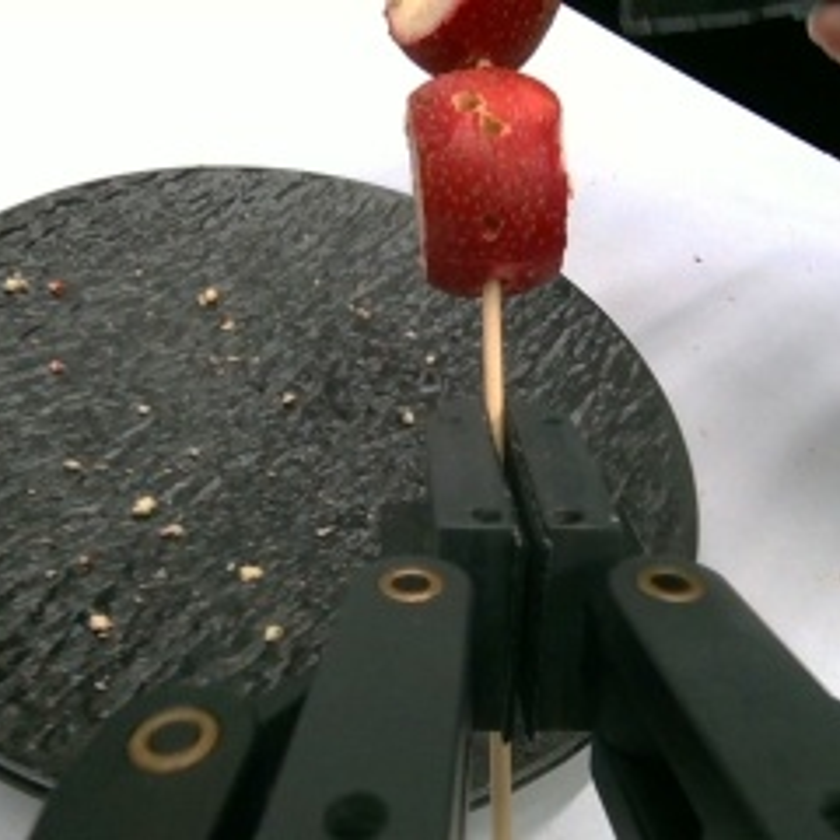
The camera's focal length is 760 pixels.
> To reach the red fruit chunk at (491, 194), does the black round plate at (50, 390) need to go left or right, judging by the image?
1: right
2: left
1
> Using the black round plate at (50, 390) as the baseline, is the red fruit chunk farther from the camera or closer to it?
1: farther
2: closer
2
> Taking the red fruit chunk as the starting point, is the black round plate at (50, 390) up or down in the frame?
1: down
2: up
1
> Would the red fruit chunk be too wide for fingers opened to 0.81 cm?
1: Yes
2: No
1
